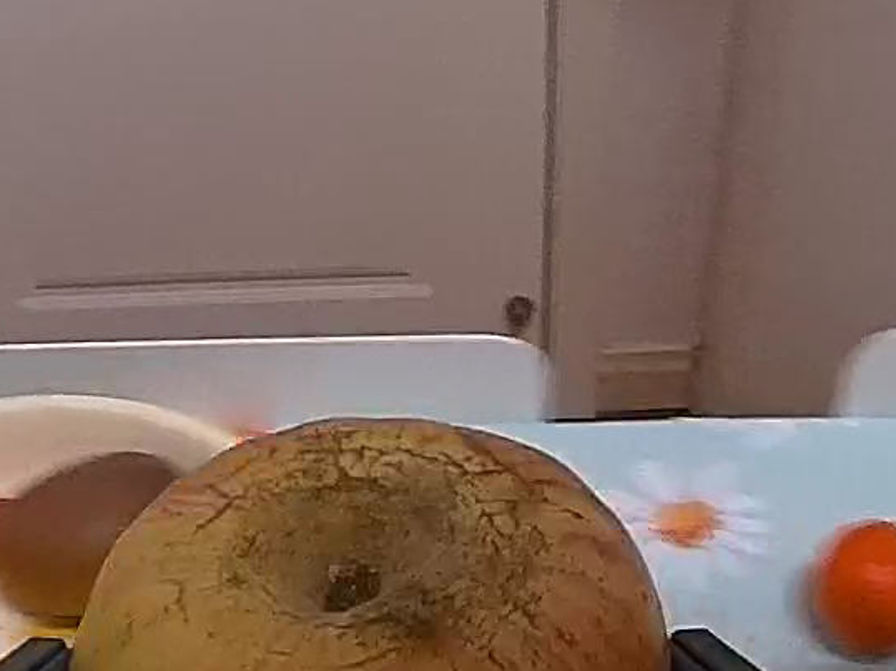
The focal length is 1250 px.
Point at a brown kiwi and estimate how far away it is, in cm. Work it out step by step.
Pixel: (54, 535)
Edges: (10, 604), (115, 454)
Span in pixels = √((115 - 10)² + (604 - 454)²) = 183 px
Actual span ≈ 5.4 cm
Distance from the camera = focal length × actual span / span in pixels = 1250 × 5.4 / 183 = 36.9 cm
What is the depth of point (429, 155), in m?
1.350
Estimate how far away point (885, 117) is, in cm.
82.5
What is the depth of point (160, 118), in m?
1.332
